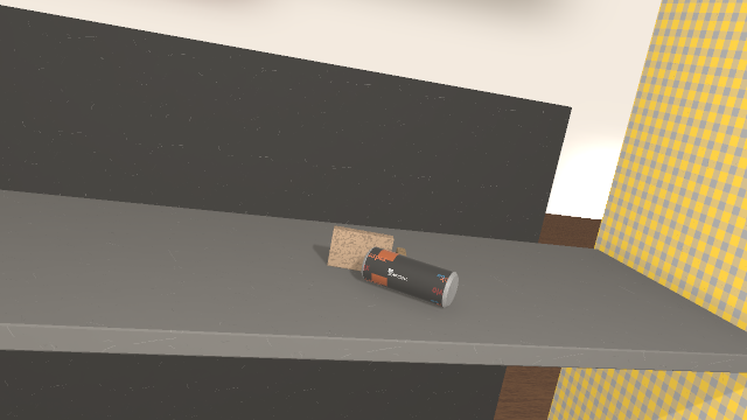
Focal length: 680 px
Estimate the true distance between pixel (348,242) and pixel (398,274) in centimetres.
11.4 cm.
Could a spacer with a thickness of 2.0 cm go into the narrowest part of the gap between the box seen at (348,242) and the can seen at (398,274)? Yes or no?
No.
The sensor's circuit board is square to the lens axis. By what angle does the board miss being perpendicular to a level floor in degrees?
13°.
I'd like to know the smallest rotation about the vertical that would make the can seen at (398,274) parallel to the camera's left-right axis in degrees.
26°.
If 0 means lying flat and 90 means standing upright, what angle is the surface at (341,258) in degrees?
90°.
